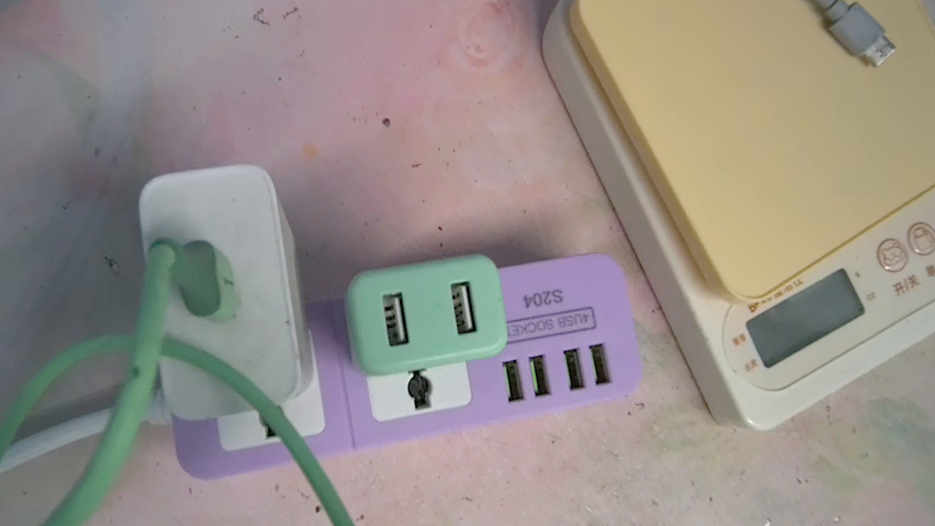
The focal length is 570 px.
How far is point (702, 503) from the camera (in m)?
0.226
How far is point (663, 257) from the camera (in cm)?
21.4
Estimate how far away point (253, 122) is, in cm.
22.1
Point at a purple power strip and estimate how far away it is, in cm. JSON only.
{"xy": [567, 326], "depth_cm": 19.6}
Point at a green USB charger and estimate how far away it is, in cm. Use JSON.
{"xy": [421, 323], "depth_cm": 14.7}
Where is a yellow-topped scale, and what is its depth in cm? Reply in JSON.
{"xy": [776, 97], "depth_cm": 20.6}
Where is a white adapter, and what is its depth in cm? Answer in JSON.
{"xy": [265, 230], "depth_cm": 13.2}
